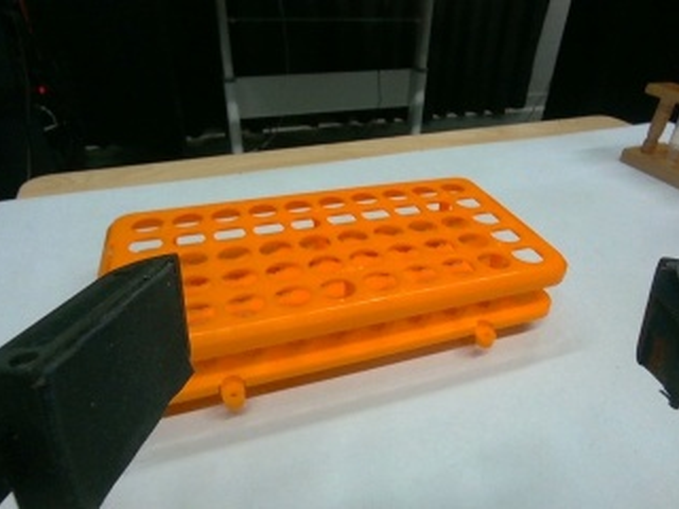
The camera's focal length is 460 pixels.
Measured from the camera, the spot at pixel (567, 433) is 21.5 centimeters away.
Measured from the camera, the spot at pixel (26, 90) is 123.0 centimeters away.
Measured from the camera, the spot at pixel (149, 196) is 41.0 centimeters away.
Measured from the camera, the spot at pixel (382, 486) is 19.5 centimeters away.
